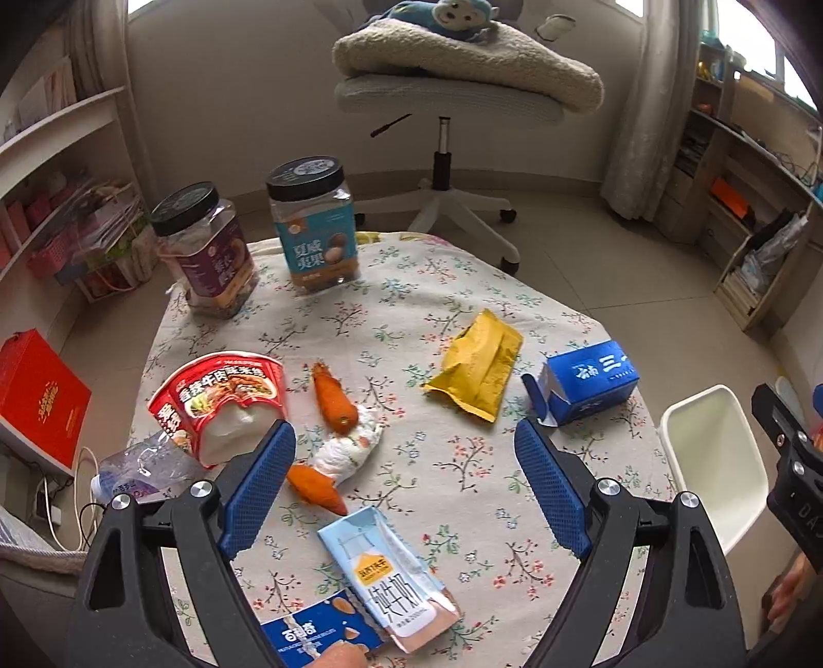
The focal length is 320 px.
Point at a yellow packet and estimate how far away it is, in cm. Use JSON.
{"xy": [479, 373], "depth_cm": 30.9}
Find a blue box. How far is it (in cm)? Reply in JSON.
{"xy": [592, 381], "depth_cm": 27.5}
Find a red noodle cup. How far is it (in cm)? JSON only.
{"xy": [221, 401], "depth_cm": 21.4}
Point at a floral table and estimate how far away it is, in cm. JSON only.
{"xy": [463, 288], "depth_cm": 41.8}
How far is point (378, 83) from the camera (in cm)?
44.4
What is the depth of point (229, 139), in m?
0.887
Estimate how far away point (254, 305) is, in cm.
39.1
